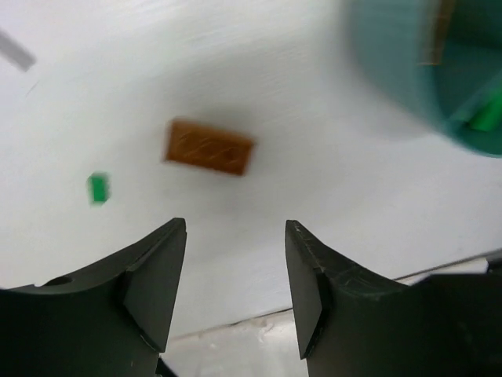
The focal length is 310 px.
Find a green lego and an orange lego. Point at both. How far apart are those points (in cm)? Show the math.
Green lego: pixel (97, 188), depth ≈ 24.9 cm
Orange lego: pixel (209, 148), depth ≈ 23.0 cm
Offset in the image plane ≈ 9.8 cm
Depth offset = 24.9 − 23.0 = 1.9 cm
Distance = √(offset in the image plane² + depth offset²) = √(9.8² + 1.9²) = 10.0 cm
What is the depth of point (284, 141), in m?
0.244
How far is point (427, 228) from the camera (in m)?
0.317
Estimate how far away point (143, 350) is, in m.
0.090
